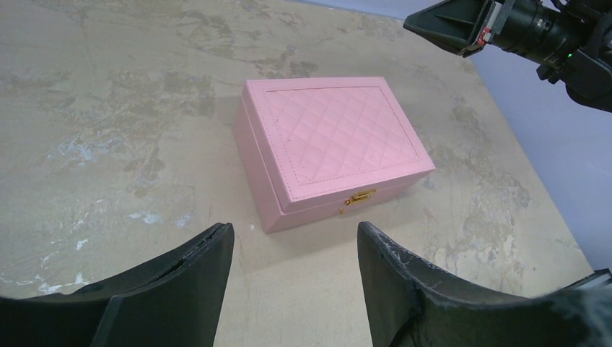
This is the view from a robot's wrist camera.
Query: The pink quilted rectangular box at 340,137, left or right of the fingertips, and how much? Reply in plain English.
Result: Maybe 46 millimeters right.
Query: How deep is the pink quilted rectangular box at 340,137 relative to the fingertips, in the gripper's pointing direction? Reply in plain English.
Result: 225 millimeters more.
